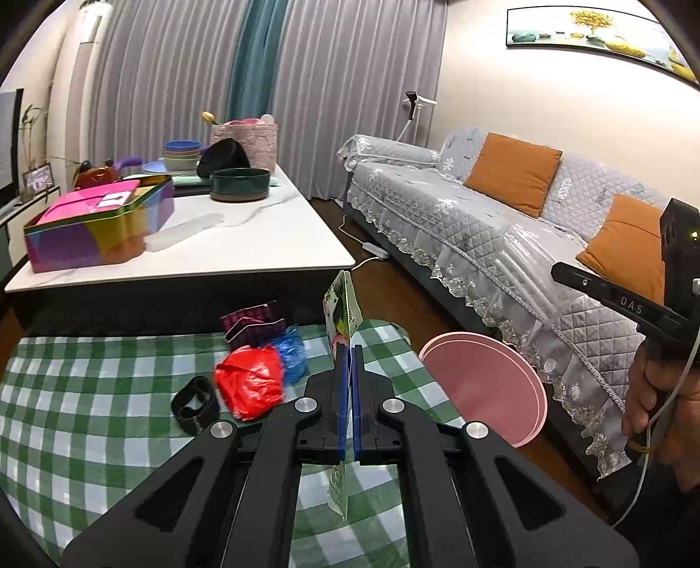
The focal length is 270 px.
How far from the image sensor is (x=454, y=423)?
0.874 ft

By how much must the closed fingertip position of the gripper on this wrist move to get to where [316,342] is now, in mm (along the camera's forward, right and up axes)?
(229, -45, -43)

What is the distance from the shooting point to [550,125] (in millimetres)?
1002

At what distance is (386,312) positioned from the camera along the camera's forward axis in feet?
3.223

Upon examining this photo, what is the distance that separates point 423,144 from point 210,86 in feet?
6.135

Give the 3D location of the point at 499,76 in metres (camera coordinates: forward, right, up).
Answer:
(1.224, 1.041, 1.454)

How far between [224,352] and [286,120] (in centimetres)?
201.0

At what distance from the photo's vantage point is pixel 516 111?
1.200 meters

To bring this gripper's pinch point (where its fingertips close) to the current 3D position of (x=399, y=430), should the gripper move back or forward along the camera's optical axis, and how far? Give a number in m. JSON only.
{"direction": "back", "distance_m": 0.059}

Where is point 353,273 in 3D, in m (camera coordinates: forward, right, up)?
(1.206, 0.014, 0.053)

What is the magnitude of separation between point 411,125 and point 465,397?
2.168 meters

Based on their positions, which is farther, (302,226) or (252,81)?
(252,81)

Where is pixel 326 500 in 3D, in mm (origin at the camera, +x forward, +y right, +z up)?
(182, -21, -191)

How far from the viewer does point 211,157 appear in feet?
1.943

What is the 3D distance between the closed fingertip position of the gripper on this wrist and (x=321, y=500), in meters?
0.167

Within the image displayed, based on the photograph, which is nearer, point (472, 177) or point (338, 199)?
point (472, 177)

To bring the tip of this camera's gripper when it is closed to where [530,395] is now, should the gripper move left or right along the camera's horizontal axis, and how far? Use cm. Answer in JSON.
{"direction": "right", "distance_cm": 32.8}

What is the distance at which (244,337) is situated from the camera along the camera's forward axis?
29.1 centimetres

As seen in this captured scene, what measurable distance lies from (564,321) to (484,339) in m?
0.260

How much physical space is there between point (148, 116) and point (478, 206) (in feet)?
7.337

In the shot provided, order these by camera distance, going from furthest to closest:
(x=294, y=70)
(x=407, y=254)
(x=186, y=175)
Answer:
(x=294, y=70) → (x=407, y=254) → (x=186, y=175)

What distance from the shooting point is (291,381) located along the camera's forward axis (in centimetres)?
29.2

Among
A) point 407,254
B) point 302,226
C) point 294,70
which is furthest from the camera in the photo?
point 294,70

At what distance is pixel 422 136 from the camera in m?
2.110

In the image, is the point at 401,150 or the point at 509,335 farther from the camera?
the point at 401,150

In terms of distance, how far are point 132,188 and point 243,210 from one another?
22.6 cm

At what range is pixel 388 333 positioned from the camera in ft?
1.306
